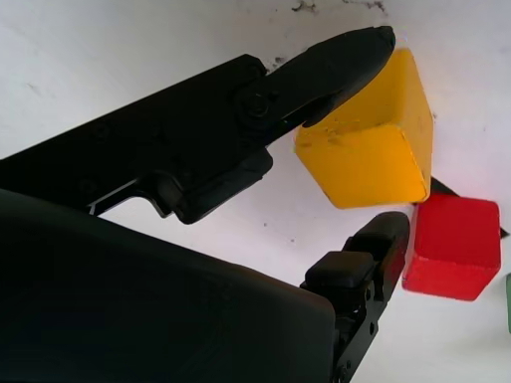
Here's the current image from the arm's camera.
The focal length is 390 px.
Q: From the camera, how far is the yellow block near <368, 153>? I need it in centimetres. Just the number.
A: 15.5
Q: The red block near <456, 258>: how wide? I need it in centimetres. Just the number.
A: 4.7
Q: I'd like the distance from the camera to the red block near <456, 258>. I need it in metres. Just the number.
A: 0.216
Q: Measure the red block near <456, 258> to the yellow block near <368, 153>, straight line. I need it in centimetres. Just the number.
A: 9.9
